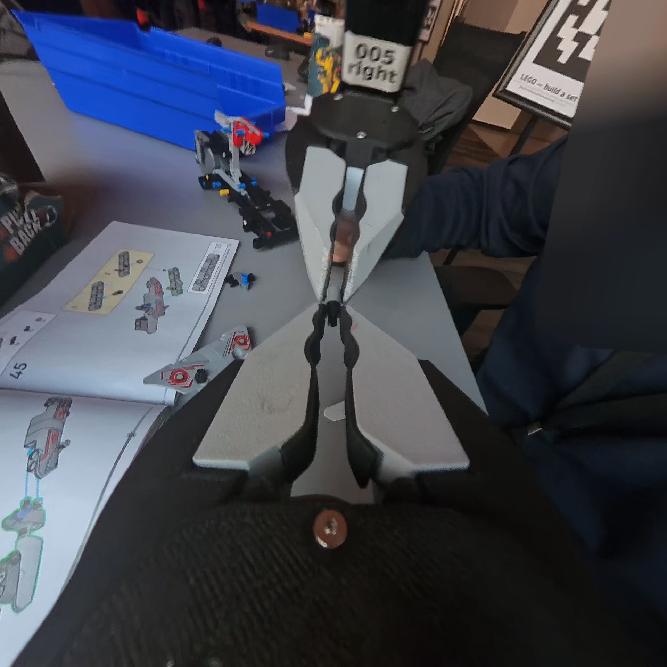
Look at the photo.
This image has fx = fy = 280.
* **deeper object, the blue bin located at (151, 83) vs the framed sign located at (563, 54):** The framed sign.
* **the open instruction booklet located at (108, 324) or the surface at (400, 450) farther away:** The open instruction booklet located at (108, 324).
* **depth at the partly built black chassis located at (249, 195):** 0.327 meters.
